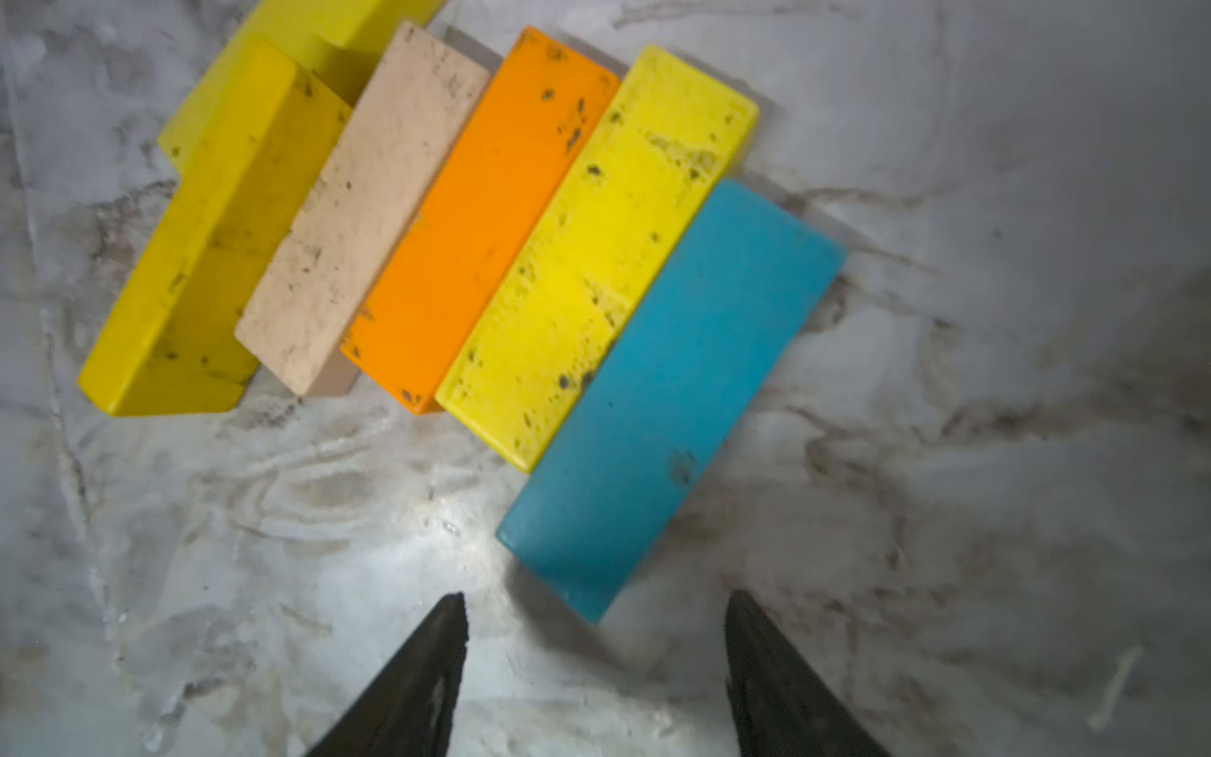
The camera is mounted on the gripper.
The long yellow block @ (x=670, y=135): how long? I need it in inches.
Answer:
3.5in
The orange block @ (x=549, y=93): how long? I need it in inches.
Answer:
3.4in
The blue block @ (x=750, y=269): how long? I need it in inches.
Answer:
3.5in
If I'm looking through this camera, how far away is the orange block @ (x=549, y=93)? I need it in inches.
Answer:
3.8in
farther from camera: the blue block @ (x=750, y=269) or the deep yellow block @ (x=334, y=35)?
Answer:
The deep yellow block
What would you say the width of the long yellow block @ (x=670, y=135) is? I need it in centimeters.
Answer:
2.9cm
